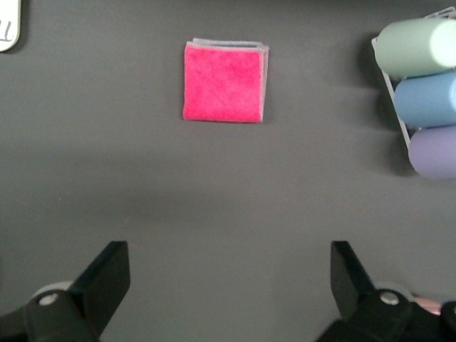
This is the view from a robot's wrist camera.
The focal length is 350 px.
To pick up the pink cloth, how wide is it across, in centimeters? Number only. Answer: 12.1
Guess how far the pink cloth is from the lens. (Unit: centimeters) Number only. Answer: 51.5
